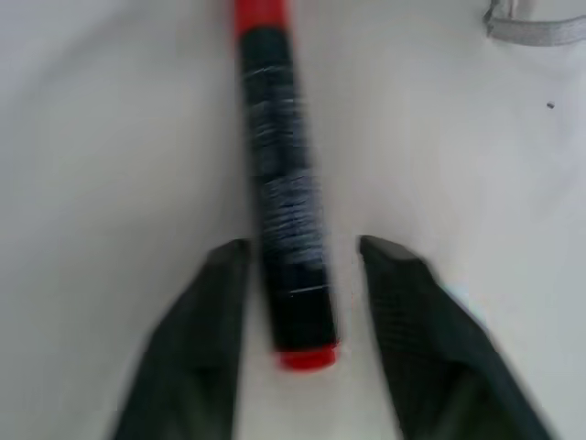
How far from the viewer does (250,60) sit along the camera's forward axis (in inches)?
4.06

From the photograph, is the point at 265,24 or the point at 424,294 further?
the point at 265,24

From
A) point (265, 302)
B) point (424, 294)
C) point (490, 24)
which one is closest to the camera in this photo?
point (424, 294)

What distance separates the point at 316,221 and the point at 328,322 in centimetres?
2.7

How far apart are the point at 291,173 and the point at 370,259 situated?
3.2 cm

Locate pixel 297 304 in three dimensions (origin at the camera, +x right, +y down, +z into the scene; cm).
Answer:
(0.2, 2.1, 9.0)

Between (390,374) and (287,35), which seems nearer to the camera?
(390,374)

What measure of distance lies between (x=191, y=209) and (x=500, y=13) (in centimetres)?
13.5

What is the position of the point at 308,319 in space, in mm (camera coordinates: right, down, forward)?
(5, 25, 91)

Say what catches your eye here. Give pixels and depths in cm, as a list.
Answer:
- marker (284,202): 9.9 cm

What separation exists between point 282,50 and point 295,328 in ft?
0.255

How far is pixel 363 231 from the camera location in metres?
0.110

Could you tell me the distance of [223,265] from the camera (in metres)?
0.077

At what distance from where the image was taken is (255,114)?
0.333 ft

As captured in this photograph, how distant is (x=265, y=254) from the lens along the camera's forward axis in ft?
0.308

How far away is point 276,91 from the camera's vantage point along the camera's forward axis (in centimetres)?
10.1

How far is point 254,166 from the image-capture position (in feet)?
0.333

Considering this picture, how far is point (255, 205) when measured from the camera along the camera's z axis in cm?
10.2
